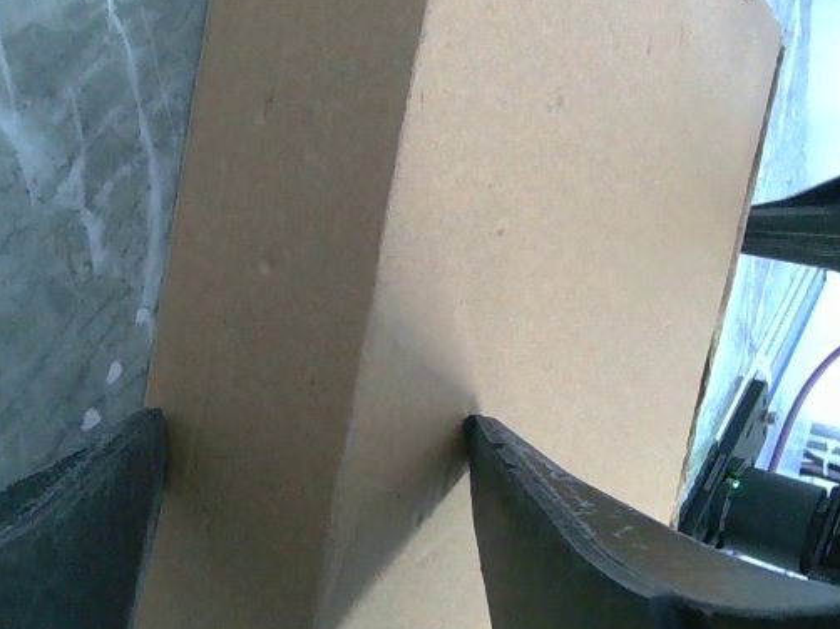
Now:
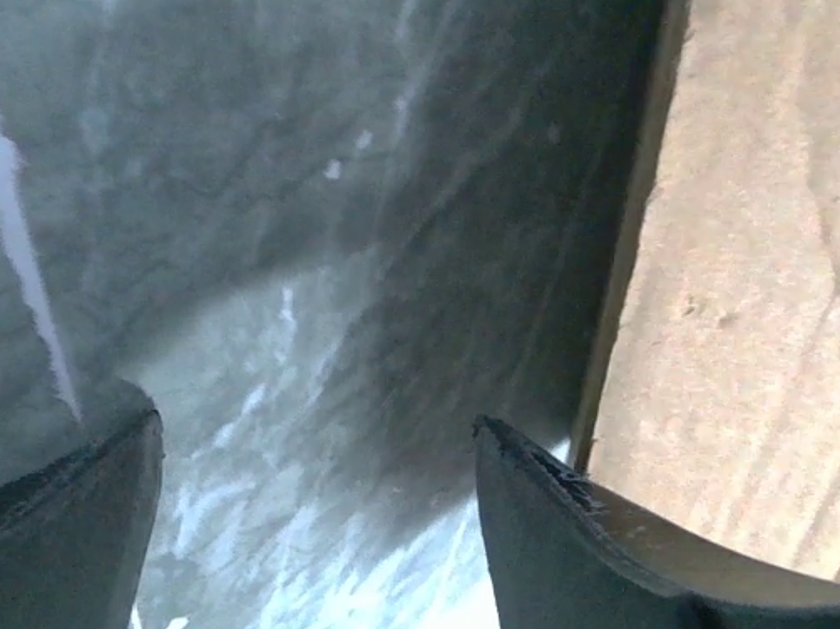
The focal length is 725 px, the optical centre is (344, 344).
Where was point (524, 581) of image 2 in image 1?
on the gripper
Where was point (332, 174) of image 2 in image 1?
[92, 422]
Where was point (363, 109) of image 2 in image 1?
[95, 348]
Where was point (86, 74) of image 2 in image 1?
out of view
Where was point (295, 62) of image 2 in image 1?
out of view
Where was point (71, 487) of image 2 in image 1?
on the gripper
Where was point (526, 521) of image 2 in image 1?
on the gripper
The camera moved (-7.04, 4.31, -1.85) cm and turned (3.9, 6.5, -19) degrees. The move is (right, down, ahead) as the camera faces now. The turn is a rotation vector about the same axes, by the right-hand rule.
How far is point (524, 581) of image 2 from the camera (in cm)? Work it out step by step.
In image 1: it moves with the camera, so can't triangulate
Depth ≈ 10.5 cm
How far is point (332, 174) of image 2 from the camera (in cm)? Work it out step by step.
In image 1: (92, 422)
Lens distortion: small
With the camera's turn undone = (92, 422) rotated by (-3.9, -6.5, 19) degrees = (-26, 371)
Shift in x = -26 − 332 = -358 px
Pixels from centre = -26 − 344 = -370 px
Depth = (focal length × move right − pixels from centre × move ahead) ÷ shift = (725 × (-7.04) − (-370) × (-1.85)) ÷ (-358) = (-5104 − 684.5) ÷ (-358) = -5788.5 ÷ (-358) = 16.2 cm
